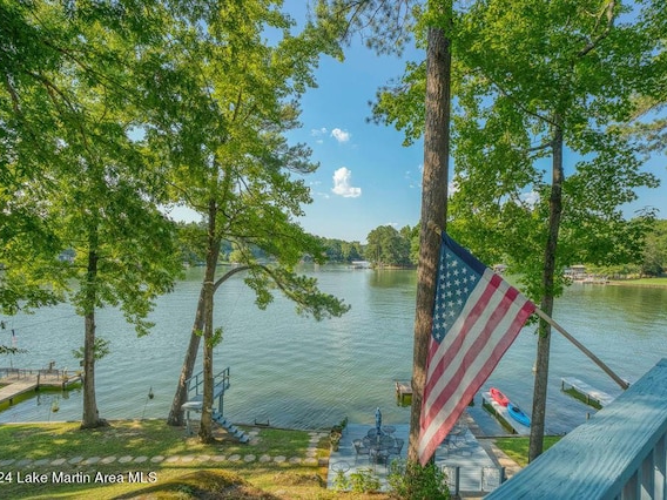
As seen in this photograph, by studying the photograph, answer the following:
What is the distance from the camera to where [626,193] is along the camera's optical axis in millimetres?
7621

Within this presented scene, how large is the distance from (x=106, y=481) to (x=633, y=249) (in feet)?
42.4

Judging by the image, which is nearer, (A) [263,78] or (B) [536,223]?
(B) [536,223]

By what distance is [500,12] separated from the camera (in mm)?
6173

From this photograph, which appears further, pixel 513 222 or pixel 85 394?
pixel 85 394

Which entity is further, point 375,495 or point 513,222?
point 513,222

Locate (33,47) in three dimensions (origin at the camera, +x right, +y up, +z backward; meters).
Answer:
(-3.29, 2.22, -4.19)

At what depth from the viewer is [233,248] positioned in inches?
500

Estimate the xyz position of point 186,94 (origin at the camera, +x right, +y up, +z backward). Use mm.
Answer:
(-2035, 2154, -5240)

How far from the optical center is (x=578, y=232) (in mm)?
7975

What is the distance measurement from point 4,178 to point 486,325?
609 centimetres

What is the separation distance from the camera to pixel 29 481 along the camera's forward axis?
948cm

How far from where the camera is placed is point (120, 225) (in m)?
5.62

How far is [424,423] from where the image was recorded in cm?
390

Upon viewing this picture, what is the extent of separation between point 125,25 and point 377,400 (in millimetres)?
17948

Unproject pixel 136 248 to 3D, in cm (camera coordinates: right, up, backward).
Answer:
(-323, 3, -624)

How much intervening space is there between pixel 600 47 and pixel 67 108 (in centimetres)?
892

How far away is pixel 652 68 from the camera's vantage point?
644 cm

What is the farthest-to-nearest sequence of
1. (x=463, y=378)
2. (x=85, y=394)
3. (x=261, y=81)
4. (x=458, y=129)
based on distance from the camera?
1. (x=85, y=394)
2. (x=261, y=81)
3. (x=458, y=129)
4. (x=463, y=378)

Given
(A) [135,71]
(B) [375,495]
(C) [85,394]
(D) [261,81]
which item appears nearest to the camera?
(A) [135,71]

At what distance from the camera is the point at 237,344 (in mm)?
28876

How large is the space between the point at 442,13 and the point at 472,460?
1148cm

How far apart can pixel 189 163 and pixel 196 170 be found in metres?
0.41
